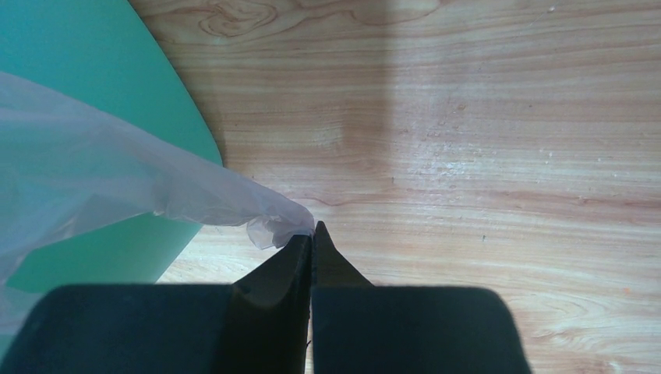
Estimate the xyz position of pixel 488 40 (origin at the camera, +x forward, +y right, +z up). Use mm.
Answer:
(169, 82, 74)

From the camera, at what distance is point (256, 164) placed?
21.7 centimetres

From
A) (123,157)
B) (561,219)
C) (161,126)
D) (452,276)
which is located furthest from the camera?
(452,276)

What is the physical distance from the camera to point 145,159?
0.150 metres

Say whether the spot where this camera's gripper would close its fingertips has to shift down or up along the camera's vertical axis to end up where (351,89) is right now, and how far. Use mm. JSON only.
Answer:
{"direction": "up", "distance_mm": 74}

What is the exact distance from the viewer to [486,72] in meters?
0.175

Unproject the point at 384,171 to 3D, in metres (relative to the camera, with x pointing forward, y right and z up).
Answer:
(0.205, 0.035, 0.009)

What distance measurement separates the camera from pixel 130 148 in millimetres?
146

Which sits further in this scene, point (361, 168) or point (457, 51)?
point (361, 168)

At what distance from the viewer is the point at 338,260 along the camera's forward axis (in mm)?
98

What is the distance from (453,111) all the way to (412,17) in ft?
0.178

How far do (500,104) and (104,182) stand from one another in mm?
197

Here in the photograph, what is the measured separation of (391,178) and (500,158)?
0.204 feet

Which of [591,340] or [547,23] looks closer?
[547,23]

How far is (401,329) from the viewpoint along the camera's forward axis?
0.031 metres

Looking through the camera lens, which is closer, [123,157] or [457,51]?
[123,157]

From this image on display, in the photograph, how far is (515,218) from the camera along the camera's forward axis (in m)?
0.203

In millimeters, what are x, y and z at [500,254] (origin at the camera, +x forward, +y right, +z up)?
(214, 111, -44)

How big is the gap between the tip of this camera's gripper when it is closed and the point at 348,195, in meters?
0.070

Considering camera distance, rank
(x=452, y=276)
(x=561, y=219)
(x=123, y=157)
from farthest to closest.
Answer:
(x=452, y=276)
(x=561, y=219)
(x=123, y=157)

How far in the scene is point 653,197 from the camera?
0.185 metres

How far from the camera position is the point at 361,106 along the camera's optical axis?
0.192 m

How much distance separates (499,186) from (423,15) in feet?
0.346

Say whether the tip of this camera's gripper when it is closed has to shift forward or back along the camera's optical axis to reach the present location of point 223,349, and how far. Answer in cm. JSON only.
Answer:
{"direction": "back", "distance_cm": 11.6}

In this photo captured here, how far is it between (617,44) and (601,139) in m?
0.047

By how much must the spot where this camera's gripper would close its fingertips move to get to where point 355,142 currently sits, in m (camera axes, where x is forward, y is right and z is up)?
(0.052, 0.023, 0.045)

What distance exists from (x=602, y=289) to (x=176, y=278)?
0.302 m
